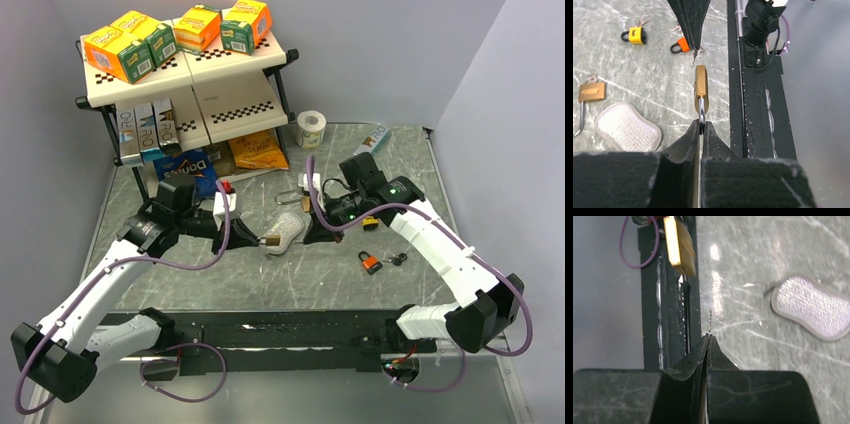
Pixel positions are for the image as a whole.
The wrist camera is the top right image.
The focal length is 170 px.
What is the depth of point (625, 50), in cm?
47.4
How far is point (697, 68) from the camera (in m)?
0.143
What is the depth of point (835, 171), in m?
0.394
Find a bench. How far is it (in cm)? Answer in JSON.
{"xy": [638, 78], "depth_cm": 44.4}
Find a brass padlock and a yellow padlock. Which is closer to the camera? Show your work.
Brass padlock: pixel (701, 86), depth ≈ 13.5 cm
Yellow padlock: pixel (636, 34), depth ≈ 46.6 cm
Depths: 13.5 < 46.6
Closer to the camera: brass padlock
